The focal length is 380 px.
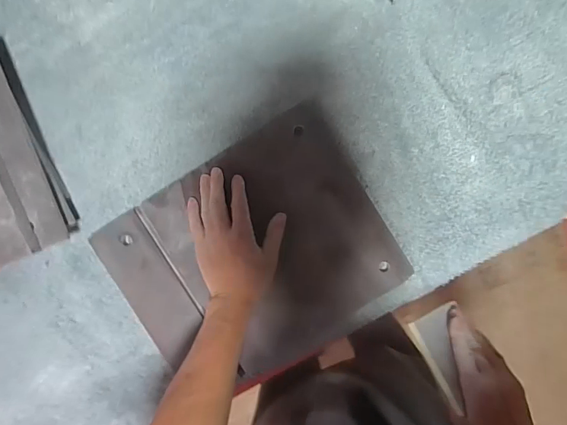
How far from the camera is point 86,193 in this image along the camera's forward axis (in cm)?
56.8

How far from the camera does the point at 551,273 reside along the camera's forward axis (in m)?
1.310

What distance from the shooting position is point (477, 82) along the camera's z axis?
1.754ft

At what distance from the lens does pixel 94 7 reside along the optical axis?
0.546 meters

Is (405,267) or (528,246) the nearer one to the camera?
(405,267)

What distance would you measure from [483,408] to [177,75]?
586 millimetres

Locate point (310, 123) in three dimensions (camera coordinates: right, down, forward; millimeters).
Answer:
(38, -124, 539)

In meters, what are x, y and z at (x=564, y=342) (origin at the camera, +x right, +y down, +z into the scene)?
(0.946, 0.437, 1.297)

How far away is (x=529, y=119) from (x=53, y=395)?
81.3 cm

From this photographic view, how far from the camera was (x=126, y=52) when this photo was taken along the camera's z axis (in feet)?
1.794

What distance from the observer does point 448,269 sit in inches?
21.73

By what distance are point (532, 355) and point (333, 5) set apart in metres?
1.324

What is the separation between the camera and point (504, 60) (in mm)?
533

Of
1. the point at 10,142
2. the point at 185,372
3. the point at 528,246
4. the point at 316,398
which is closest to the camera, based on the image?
the point at 185,372

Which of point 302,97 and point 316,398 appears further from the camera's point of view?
point 316,398

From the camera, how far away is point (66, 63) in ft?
1.814

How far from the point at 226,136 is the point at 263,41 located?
14.1 cm

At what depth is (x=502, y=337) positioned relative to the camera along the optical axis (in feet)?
4.280

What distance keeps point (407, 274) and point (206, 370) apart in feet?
0.979

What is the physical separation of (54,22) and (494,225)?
68.4cm

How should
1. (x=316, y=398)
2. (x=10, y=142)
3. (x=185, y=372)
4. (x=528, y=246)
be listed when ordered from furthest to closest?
(x=528, y=246)
(x=316, y=398)
(x=10, y=142)
(x=185, y=372)

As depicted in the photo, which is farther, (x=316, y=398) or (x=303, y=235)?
(x=316, y=398)

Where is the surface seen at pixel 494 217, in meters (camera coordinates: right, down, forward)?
(0.295, 0.007, 0.538)
